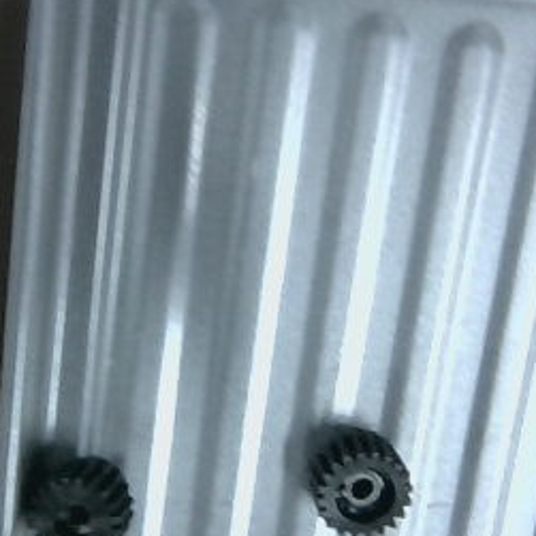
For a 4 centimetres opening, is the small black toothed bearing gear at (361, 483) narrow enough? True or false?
True.

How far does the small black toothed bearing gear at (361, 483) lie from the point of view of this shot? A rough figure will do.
Roughly 9 inches.

